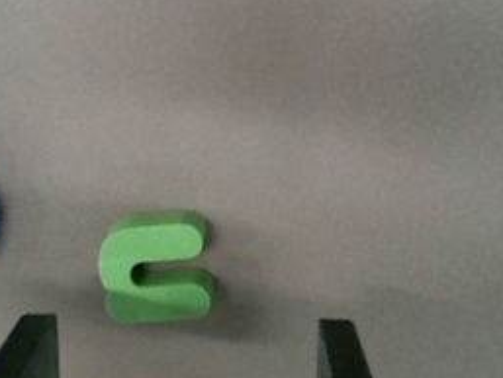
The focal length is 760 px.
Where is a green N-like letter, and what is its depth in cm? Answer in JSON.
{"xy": [141, 239], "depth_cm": 16.8}
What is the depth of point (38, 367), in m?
0.143
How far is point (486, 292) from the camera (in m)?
0.178
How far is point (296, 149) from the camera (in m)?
0.170
